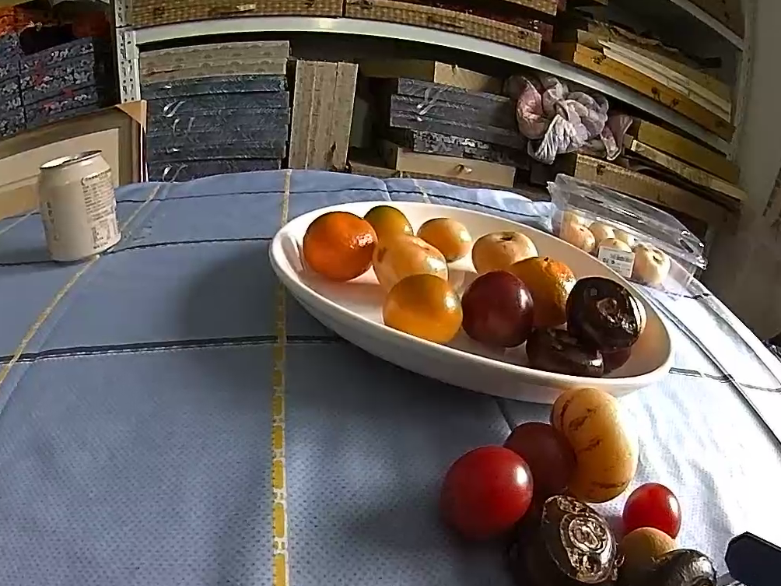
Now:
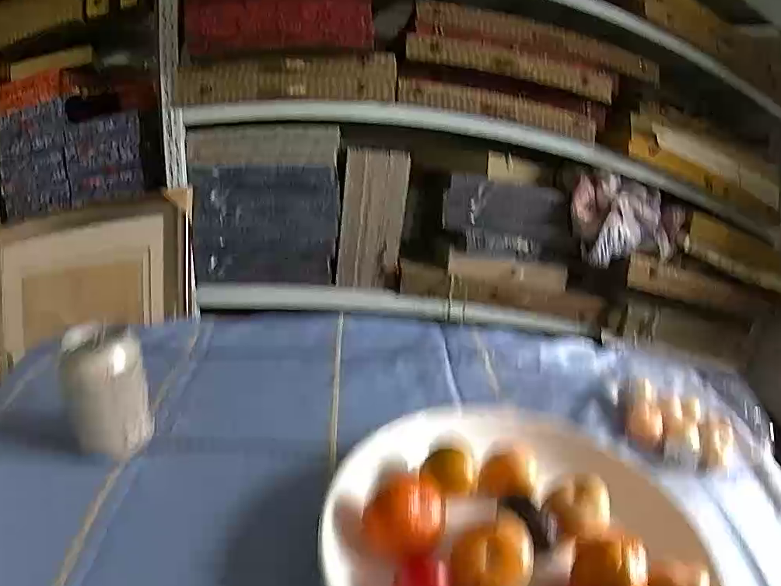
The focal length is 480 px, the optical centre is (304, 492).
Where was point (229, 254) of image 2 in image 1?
[182, 159]
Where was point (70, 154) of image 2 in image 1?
[25, 82]
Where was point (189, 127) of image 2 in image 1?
[142, 47]
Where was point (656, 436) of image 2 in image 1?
[587, 243]
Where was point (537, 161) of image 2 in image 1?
[484, 71]
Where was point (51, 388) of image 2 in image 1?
[24, 231]
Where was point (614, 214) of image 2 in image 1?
[560, 116]
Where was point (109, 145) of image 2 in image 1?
[63, 71]
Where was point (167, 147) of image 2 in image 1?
[121, 68]
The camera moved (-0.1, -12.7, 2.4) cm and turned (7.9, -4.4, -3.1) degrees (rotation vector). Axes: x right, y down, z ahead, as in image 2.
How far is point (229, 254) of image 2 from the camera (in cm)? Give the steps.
Same point in image 1: (182, 159)
Lens distortion: too large to triangulate
Estimated depth: about 117.9 cm
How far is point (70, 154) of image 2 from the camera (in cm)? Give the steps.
Same point in image 1: (25, 82)
Lens distortion: too large to triangulate
Estimated depth: about 100.3 cm
